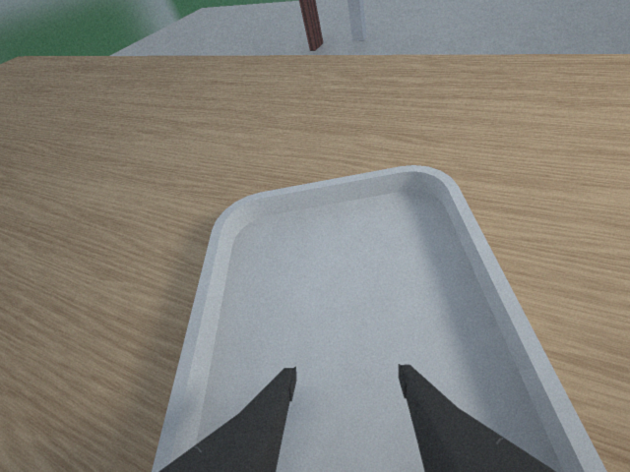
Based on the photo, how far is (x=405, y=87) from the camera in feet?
1.247

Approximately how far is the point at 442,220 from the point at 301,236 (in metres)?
0.105

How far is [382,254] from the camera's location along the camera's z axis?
0.221 metres

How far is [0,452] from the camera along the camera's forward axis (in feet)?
0.643

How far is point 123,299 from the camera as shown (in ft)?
0.827

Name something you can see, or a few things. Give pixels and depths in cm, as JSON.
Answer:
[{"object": "tray", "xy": [361, 316], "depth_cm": 19.4}]

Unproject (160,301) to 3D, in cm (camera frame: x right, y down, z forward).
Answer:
(-10.8, 4.7, 24.3)

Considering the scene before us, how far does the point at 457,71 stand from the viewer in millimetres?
380

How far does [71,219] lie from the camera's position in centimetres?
33.8

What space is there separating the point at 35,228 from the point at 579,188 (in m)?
0.477

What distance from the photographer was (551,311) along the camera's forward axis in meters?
0.171

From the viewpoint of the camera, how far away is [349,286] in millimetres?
210

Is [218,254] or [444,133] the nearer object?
[218,254]

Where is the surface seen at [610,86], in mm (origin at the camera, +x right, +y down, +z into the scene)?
(294, -149, 296)

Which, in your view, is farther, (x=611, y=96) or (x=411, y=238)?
(x=611, y=96)

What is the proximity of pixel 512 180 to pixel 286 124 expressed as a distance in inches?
9.64

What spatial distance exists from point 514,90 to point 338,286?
0.964 feet
